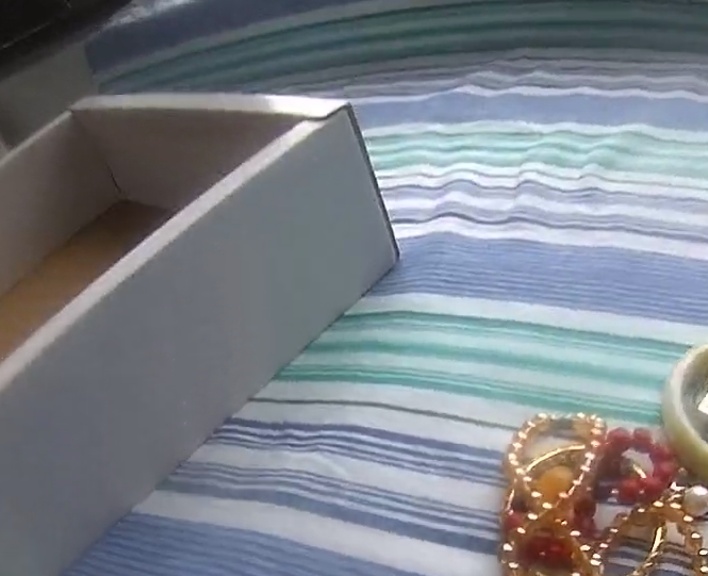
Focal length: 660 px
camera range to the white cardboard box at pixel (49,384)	20 cm
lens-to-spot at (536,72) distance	46 cm
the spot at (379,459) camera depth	23 cm
